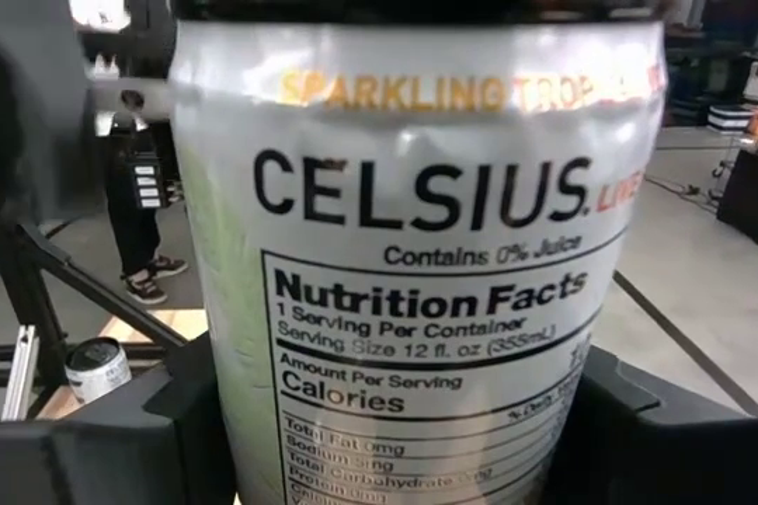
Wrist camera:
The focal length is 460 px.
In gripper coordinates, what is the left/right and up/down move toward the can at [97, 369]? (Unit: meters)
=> Move the gripper 0.256 m to the left and 0.220 m down.
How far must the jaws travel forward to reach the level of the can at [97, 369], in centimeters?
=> Close to 29.0 cm.
